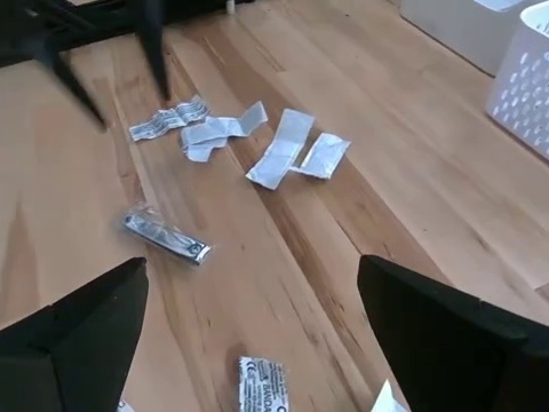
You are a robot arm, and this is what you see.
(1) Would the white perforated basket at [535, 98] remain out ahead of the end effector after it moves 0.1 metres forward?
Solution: yes
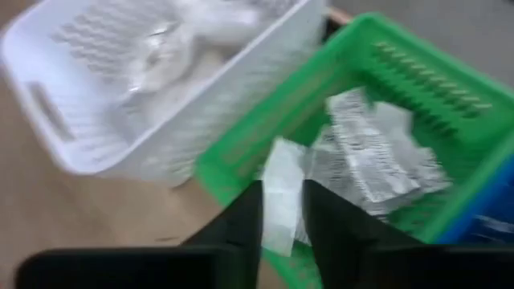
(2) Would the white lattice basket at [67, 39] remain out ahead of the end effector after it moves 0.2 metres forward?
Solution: no
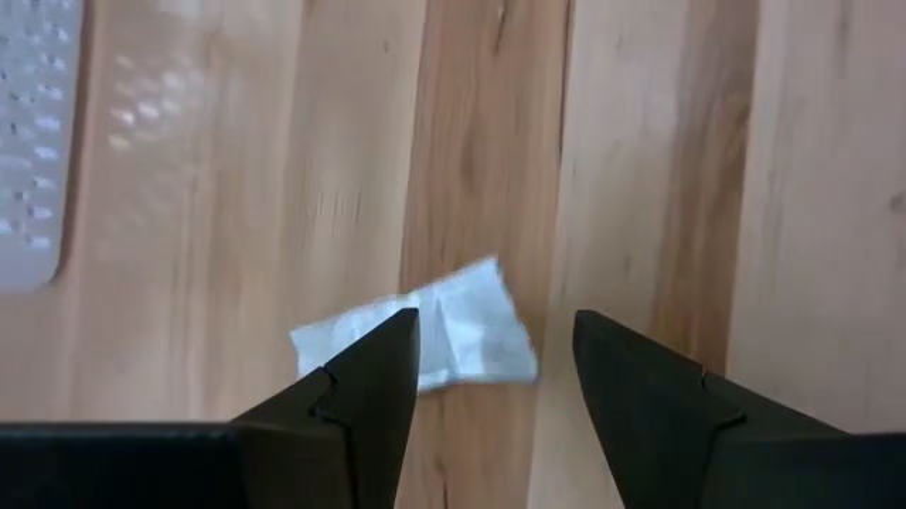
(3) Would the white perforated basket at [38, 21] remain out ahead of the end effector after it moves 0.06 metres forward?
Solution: yes
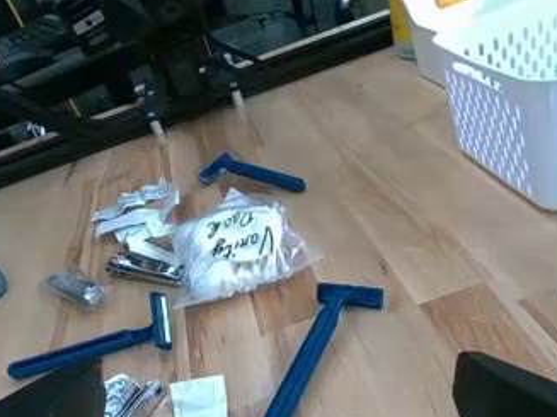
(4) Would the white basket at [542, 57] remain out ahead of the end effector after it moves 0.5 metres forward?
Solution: no
